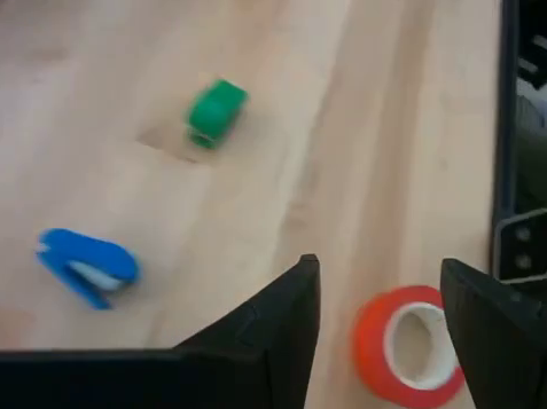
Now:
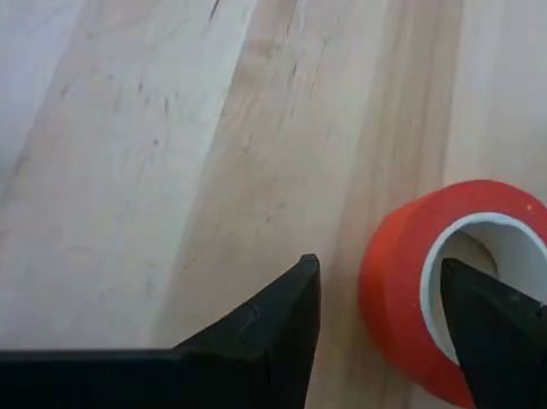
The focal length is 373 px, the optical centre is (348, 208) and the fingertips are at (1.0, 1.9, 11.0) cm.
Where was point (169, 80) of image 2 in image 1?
[248, 225]
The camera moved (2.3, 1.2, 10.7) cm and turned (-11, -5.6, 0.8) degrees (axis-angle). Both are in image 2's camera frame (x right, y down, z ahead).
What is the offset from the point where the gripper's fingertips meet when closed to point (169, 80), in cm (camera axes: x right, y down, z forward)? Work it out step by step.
Match in image 1: (248, 225)
Lens distortion: small
With the camera's turn undone = (248, 225) rotated by (11, 5.6, -0.8) degrees = (285, 154)
Shift in x = 285 − 169 = 116 px
Pixels from centre = 285 − 348 = -63 px
Depth = (focal length × move right − pixels from centre × move ahead) ÷ shift = (373 × 2.3 − (-63) × 10.7) ÷ 116 = (857.9 − (-674.1)) ÷ 116 = 1532 ÷ 116 = 13.2 cm
Right of the camera = (x − centre x) × depth ÷ focal length = (169 − 348) × 13.2 ÷ 373 = -6.3 cm
Down from the camera = (y − centre y) × depth ÷ focal length = (80 − 208) × 13.2 ÷ 373 = -4.5 cm
From the fingertips = (right, down, depth) − fingertips = (-6.3, -4.5, 13.2) − (1.0, 1.9, 11.0) = (-7.3, -6.4, 2.2) cm
Would closing now pinch that exact spot? no
